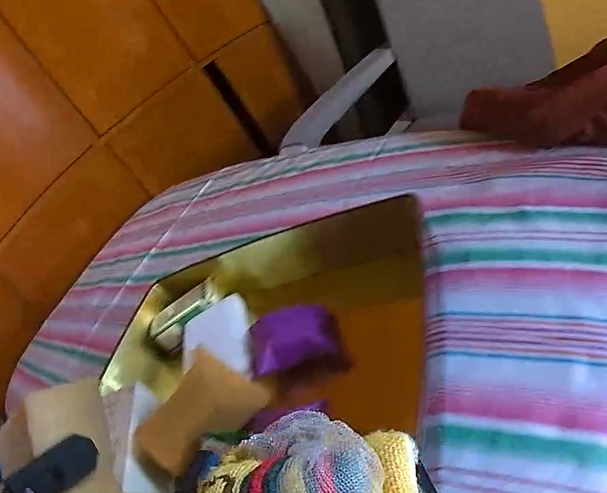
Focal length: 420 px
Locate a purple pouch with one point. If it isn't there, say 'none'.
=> (296,340)
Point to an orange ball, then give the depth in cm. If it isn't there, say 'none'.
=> none
